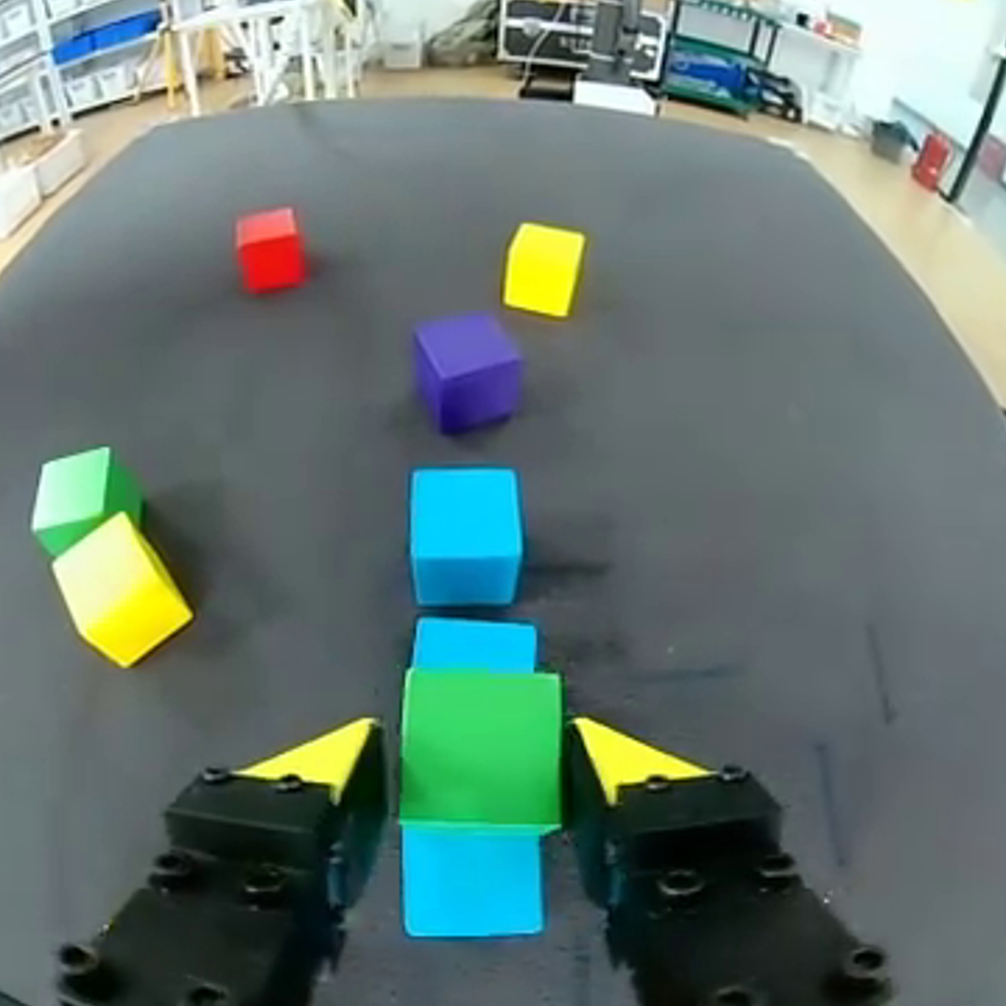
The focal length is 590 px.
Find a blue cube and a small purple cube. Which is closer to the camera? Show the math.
Blue cube: pixel (462, 507), depth ≈ 16.5 cm
Small purple cube: pixel (468, 359), depth ≈ 20.0 cm
Compare the depths: 16.5 < 20.0
Closer: blue cube
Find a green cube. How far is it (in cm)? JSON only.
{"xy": [482, 730], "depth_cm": 10.6}
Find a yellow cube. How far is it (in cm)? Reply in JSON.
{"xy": [121, 596], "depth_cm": 14.1}
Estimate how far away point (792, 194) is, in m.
0.390
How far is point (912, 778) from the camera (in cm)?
15.0
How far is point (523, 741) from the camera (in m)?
0.105
